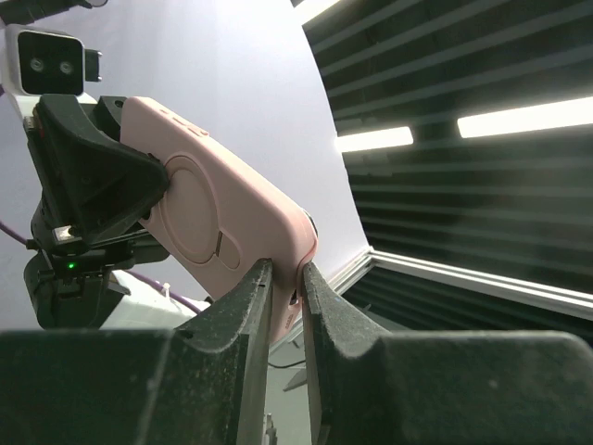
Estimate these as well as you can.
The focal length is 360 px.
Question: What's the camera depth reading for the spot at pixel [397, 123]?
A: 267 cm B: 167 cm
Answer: A

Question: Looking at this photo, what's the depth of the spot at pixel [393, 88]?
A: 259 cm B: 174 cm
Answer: A

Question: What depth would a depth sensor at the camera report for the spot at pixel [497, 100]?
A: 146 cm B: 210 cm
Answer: B

